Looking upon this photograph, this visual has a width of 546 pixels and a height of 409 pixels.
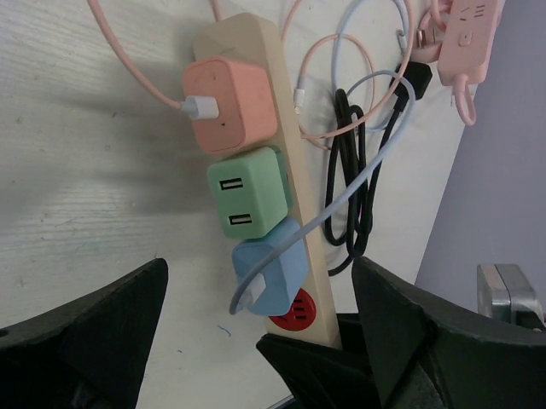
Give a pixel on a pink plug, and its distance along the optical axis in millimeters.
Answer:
[229, 104], 146 millimeters

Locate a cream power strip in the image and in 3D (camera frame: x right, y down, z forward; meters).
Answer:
[296,162], at (0.010, -0.026, 0.192)

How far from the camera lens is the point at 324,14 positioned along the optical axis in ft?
0.893

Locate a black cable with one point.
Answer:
[352, 210]

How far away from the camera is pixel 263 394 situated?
0.380 metres

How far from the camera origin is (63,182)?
0.180 metres

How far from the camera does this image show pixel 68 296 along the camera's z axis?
0.200 m

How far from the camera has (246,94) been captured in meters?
0.151

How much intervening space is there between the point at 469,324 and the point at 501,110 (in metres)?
0.632

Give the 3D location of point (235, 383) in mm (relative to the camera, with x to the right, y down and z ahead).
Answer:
(-45, 180, 339)

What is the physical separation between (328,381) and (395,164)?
29.7 cm

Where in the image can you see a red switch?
[294,311]

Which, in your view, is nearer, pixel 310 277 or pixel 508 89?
pixel 310 277

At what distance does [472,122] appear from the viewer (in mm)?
356

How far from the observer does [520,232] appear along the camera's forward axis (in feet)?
1.816

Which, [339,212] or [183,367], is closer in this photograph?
[183,367]

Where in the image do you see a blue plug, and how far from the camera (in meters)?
[269, 273], 0.168 meters

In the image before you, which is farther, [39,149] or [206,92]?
[39,149]

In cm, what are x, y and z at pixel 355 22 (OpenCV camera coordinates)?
(7.0, -16.9, 30.1)

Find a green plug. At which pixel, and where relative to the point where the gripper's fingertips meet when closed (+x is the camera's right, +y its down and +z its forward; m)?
(249,192), offset (-0.005, -0.031, 0.004)

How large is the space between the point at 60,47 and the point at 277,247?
146 millimetres

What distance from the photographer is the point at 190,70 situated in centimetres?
14.4

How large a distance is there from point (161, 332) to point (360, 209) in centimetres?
23.6
